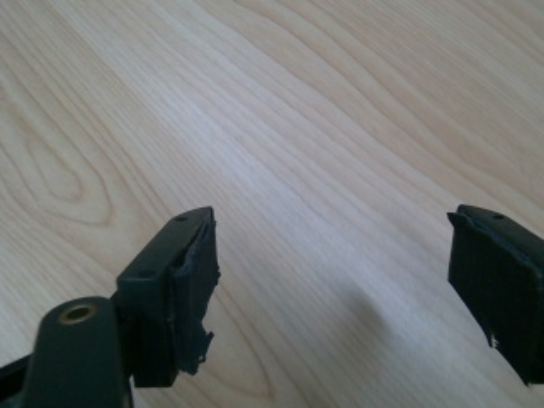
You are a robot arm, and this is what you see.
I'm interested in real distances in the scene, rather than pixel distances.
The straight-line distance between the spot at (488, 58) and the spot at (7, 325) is 23.2 cm.
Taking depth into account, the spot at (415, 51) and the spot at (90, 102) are 15.1 cm apart.
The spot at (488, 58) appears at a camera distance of 18.5 cm.
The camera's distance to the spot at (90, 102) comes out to 15.0 cm.
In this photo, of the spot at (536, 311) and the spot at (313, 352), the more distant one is the spot at (313, 352).
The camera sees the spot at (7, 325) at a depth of 11.4 cm.
